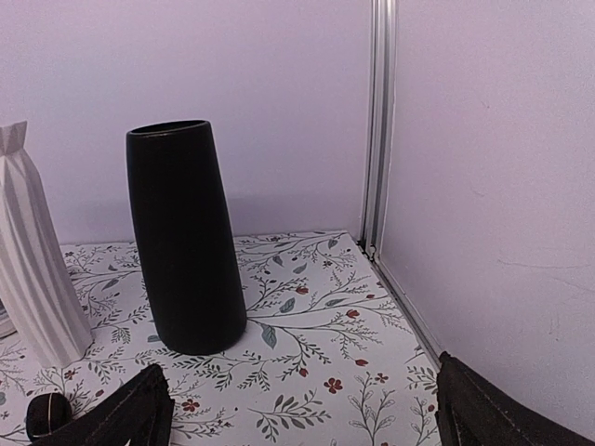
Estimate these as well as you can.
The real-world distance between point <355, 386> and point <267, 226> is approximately 0.328 meters.
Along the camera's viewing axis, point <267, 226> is 0.535 meters out.
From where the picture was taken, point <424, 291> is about 0.403 meters away.
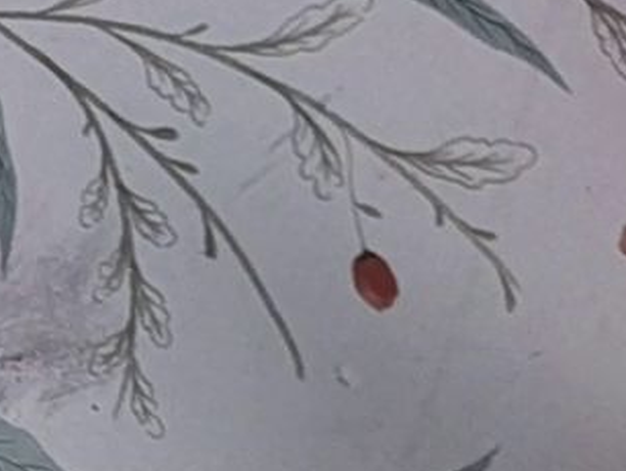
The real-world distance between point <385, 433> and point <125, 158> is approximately 0.055 meters.
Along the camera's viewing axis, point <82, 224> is 0.102 meters out.
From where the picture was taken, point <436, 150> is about 0.095 meters away.
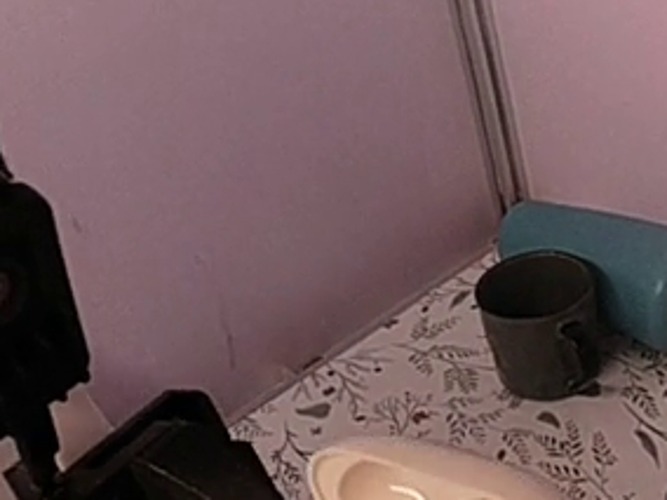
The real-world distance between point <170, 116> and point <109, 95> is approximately 0.058 meters.
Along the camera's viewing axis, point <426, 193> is 0.839 meters out.
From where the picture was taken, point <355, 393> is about 0.682 meters away.
